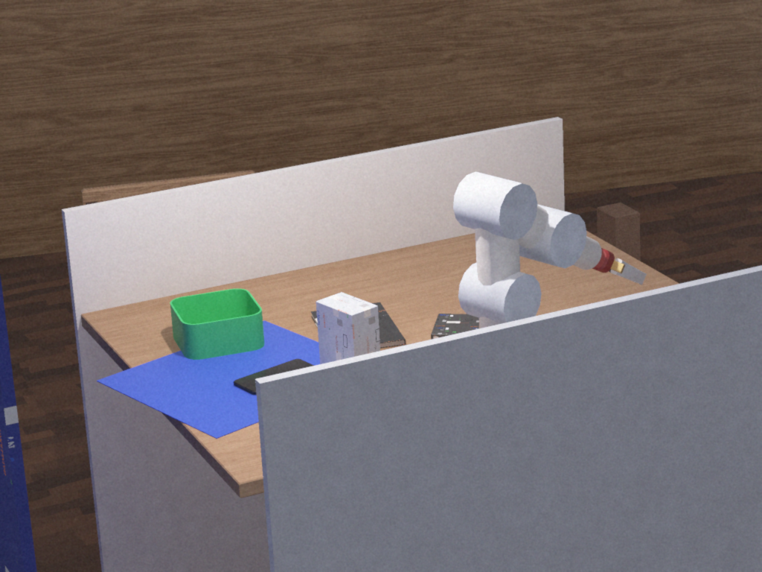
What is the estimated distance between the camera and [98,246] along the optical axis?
14.037 feet

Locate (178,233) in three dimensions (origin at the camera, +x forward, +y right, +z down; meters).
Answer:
(4.343, -0.408, -0.106)

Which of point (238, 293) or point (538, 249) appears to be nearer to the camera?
point (538, 249)

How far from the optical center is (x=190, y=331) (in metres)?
4.031

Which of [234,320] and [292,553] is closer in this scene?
[292,553]

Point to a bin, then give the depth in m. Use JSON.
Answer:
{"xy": [217, 324], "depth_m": 4.036}

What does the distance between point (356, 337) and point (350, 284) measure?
1.981 ft

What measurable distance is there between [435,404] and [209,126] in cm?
390.9

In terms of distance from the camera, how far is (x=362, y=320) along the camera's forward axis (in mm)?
3790

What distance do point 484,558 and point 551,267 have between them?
3.204 feet

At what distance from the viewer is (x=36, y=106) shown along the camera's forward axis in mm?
7102

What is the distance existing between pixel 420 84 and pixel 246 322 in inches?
133.65

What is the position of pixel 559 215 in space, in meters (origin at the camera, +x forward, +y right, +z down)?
(3.722, 0.310, -0.122)

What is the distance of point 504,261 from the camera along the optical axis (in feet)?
12.067

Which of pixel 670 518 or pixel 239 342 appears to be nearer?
pixel 670 518

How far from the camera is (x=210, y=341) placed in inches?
159.19

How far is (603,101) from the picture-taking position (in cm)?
749.4

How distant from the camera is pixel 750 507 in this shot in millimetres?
3806
